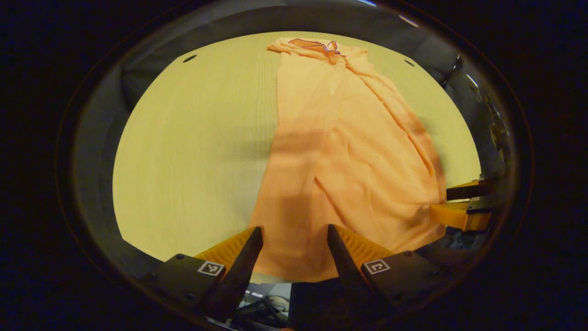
| sensor-to-pale wooden counter at <193, 151> distance | 16.8 centimeters |
| depth of the shirt at <340, 151> | 16.8 centimeters |
| measured distance the shirt at <340, 151> to the pale wooden counter at <193, 151> | 19.5 centimeters |
